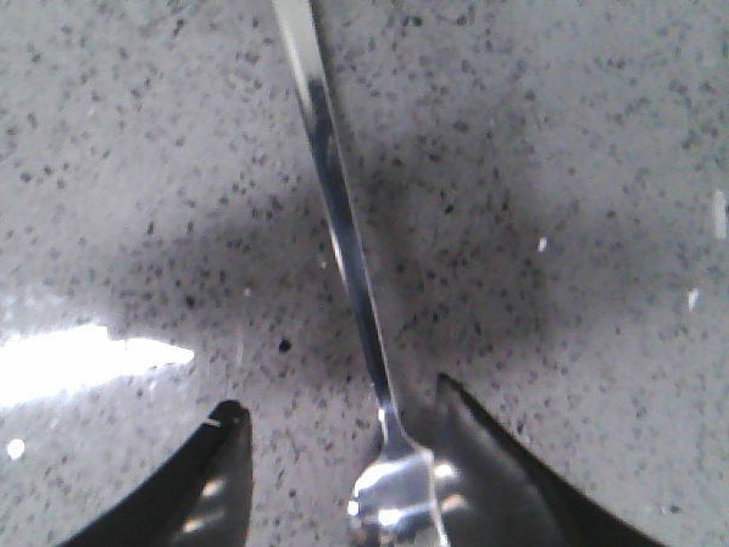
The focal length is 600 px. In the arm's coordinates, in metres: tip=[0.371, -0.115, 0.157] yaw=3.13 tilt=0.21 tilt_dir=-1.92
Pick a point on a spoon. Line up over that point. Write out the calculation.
Spoon: at (396, 530)
Spot straight below the gripper: (336, 368)
Gap right in the picture ≈ 0.017 m
Gap up in the picture ≈ -0.049 m
Picture right, in the arm's axes = (cos(yaw), sin(yaw)) = (cos(3.13), sin(3.13)) = (-1.000, 0.012)
Picture up, in the arm's axes = (-sin(yaw), cos(yaw)) = (-0.012, -1.000)
Move = gap right * picture right + gap up * picture up = 0.017 * (-1.000, 0.012) + (-0.049) * (-0.012, -1.000) = (-0.016, 0.049) m
Target = tip + move = (0.371, -0.115) + (-0.016, 0.049) = (0.355, -0.066) m
Distance to move = sqrt((-0.016)^2 + 0.049^2) = 0.052 m
Lined up to begin with (within 0.02 m)? 0.052 >= 0.02, so no
